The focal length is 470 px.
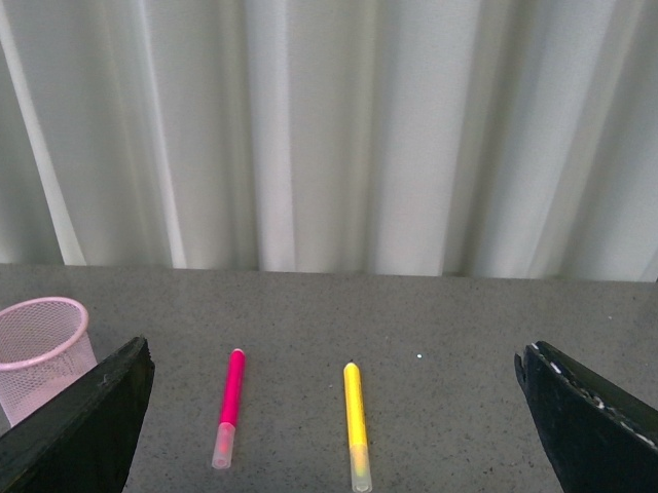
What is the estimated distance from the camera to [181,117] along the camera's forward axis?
539 millimetres

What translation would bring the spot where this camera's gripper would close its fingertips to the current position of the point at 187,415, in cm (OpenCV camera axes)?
(-12.9, 13.1, 31.7)

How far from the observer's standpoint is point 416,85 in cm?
53.7

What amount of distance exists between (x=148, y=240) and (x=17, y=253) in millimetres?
201

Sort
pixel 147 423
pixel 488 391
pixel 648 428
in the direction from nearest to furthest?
pixel 648 428 < pixel 147 423 < pixel 488 391

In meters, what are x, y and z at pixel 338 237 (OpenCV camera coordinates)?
(0.013, -0.012, 0.663)

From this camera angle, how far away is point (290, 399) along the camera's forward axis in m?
0.44

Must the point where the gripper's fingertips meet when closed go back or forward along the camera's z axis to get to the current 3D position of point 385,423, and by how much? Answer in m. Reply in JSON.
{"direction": "forward", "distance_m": 0.321}

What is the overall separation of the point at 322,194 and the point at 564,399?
537 mm

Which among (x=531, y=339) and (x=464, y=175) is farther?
(x=464, y=175)

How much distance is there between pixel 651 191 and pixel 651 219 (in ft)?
0.12

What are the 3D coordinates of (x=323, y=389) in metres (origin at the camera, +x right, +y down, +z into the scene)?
(-0.006, 0.140, 0.456)

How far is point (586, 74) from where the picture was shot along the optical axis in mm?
524

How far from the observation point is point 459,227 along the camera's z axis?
664mm

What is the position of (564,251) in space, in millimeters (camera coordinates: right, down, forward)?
(335, 7, 691)

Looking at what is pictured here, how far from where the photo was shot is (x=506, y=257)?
66.0 centimetres

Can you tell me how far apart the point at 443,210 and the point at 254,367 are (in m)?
0.31

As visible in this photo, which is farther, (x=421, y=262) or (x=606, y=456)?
(x=421, y=262)

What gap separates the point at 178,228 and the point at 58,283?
18.8 centimetres

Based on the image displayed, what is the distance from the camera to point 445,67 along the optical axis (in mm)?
517

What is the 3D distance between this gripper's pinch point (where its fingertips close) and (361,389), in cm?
37.0

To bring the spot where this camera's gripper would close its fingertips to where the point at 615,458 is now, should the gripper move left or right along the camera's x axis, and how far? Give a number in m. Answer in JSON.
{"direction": "right", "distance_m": 0.046}

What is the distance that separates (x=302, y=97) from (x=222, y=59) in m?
0.11

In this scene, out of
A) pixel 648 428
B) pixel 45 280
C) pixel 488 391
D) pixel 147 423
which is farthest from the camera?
pixel 45 280

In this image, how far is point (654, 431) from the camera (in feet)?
0.24

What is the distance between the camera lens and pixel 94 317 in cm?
54.7
